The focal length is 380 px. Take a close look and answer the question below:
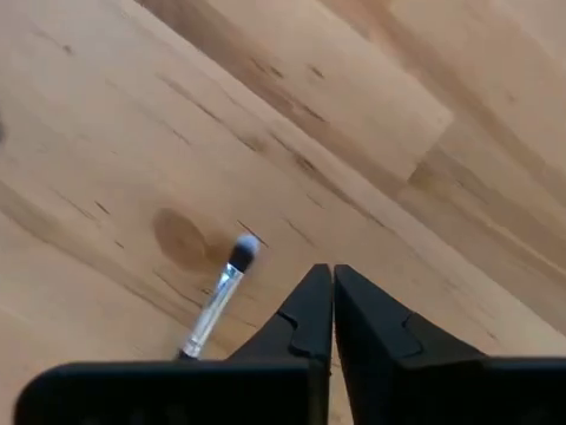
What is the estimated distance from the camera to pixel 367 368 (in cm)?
7.1

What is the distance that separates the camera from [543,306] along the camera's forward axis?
16.8 cm

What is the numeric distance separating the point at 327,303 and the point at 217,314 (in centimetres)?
9.2

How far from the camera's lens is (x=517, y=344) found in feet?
0.557

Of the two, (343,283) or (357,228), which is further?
(357,228)

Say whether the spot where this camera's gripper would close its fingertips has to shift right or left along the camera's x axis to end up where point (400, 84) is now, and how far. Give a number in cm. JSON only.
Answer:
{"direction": "right", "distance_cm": 3.2}

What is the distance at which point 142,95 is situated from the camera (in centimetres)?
15.0

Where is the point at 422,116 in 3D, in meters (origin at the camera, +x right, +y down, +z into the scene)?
(0.059, -0.040, 0.156)

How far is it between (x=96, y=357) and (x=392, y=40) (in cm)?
17.8

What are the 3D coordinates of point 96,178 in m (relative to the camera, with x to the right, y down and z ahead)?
(-0.073, -0.013, 0.153)

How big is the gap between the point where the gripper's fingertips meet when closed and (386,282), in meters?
0.063

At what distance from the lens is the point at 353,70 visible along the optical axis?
0.153 meters

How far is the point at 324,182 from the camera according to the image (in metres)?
0.157

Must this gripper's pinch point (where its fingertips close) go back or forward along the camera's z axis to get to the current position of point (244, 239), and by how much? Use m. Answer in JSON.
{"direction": "forward", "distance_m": 0.049}

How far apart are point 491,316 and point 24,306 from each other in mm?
199

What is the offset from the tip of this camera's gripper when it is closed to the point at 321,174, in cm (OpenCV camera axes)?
(0.0, -3.4, 4.8)

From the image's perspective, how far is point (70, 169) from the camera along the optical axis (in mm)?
152

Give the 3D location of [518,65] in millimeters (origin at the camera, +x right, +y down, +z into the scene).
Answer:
(100, -62, 155)

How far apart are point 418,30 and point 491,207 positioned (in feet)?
0.266

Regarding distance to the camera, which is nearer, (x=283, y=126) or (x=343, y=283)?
(x=343, y=283)

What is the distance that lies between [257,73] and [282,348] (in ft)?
0.391

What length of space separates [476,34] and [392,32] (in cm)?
3.6

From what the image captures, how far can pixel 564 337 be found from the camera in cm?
17.1

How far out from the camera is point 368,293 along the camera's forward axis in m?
0.083
